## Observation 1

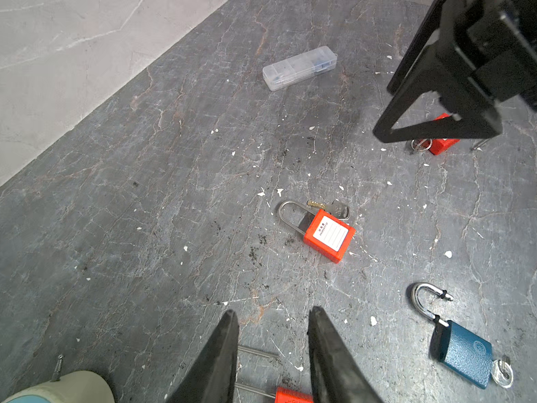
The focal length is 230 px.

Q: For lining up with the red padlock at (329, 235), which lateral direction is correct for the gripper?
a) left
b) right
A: b
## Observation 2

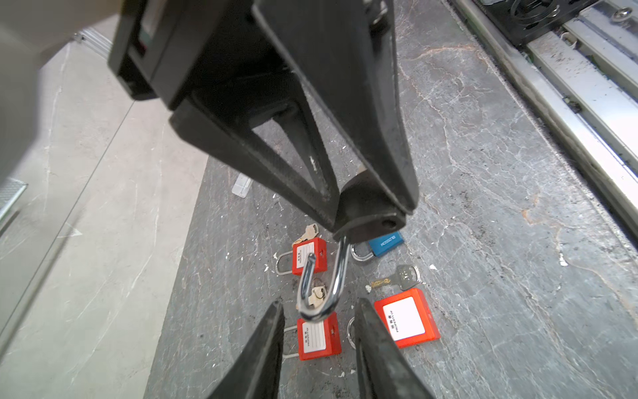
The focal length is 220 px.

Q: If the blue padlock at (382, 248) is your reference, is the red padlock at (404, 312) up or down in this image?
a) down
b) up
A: a
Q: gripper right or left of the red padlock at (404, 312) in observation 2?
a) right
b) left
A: b
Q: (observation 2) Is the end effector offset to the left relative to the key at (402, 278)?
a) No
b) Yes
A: b
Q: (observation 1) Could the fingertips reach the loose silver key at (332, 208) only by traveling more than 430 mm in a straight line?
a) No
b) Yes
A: a
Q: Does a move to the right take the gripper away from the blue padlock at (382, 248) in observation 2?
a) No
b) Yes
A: a
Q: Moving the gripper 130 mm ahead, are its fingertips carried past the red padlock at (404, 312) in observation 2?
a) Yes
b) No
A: a
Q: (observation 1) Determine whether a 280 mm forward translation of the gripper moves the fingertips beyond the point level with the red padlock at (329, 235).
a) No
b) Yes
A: b
